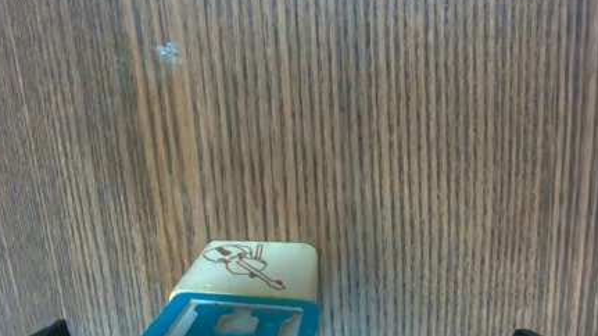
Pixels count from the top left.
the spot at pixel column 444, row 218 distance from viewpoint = 4.6 in.
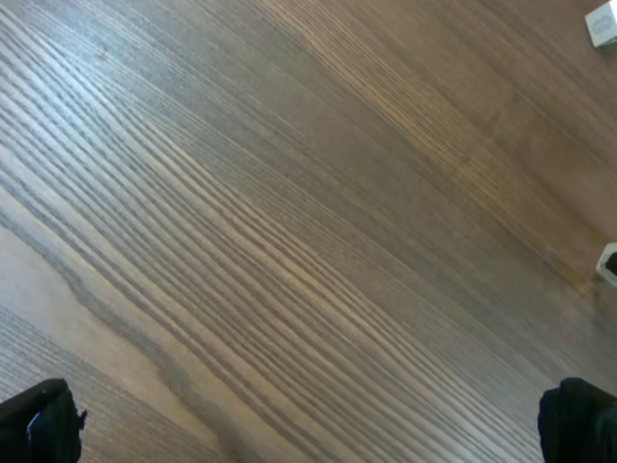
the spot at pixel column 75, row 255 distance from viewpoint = 12.7 in.
